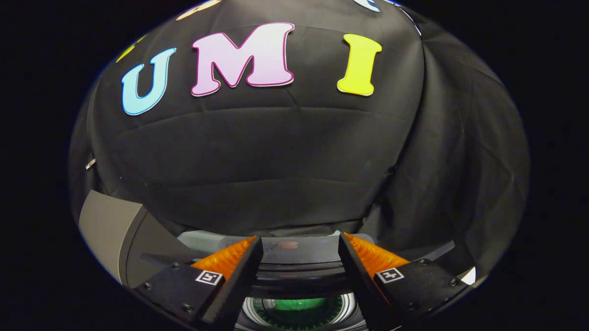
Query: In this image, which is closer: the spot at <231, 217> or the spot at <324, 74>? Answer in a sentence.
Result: The closer one is the spot at <324, 74>.
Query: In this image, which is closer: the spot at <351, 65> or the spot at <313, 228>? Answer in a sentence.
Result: The closer one is the spot at <351, 65>.
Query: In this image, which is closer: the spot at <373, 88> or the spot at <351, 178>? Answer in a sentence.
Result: The closer one is the spot at <373, 88>.
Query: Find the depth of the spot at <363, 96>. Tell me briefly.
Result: Depth: 509 mm.
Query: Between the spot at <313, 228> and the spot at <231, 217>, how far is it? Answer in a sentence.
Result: It's about 561 mm.
